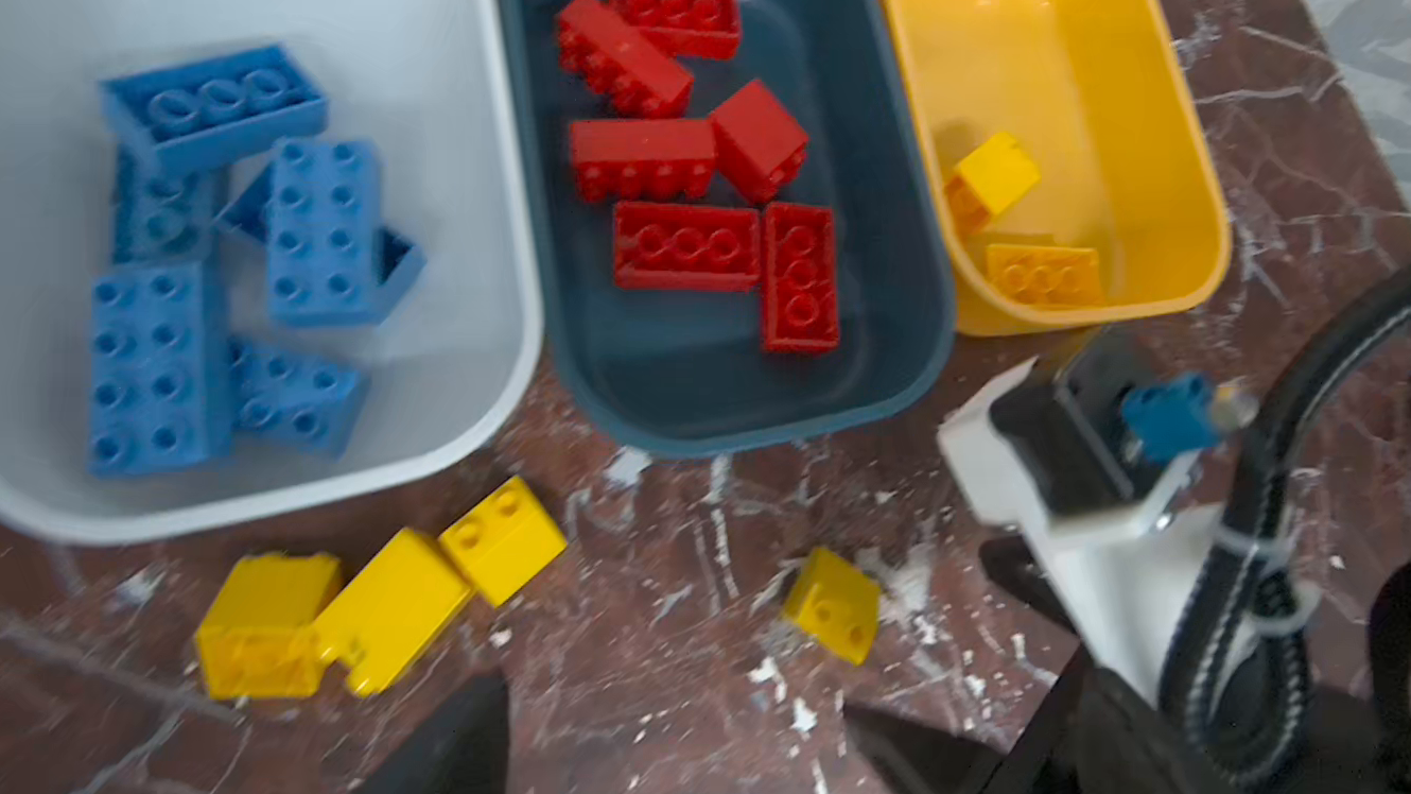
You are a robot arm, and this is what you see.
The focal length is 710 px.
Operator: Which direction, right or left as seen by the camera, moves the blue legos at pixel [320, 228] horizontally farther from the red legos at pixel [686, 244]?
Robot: Left
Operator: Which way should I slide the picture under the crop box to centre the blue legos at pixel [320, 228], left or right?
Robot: Right
